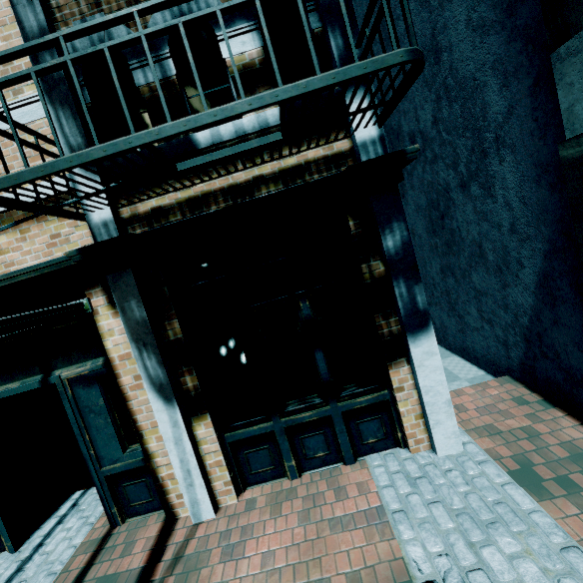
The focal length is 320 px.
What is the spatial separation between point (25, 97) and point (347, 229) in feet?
12.4

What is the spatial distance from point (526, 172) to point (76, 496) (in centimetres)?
770

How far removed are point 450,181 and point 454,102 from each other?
3.63 ft

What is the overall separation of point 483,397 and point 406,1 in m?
4.73

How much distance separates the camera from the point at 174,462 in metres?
3.71

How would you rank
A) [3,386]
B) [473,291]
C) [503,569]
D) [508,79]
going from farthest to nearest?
[473,291]
[3,386]
[508,79]
[503,569]

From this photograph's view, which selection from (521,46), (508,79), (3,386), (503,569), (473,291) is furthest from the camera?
(473,291)

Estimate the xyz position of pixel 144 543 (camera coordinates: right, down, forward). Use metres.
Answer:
(-1.73, 2.95, 3.69)

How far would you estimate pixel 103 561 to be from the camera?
3604 mm

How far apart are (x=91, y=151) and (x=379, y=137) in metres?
2.66

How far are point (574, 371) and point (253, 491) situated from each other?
408 cm

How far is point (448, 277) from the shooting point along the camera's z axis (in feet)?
19.9

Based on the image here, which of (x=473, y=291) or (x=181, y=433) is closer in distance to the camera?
(x=181, y=433)

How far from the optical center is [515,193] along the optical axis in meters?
3.85

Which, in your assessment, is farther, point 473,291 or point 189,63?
point 473,291

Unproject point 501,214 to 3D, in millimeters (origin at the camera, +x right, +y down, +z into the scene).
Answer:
(2684, -996, 4181)

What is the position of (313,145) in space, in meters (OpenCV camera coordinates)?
(0.24, -1.60, 3.50)

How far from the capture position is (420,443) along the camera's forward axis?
3.90 meters

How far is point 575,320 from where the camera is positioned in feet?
11.6

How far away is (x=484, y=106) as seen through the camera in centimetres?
393

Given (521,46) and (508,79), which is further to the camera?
(508,79)

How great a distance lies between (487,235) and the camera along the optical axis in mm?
4581

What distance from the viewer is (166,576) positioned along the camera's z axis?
3.19 meters
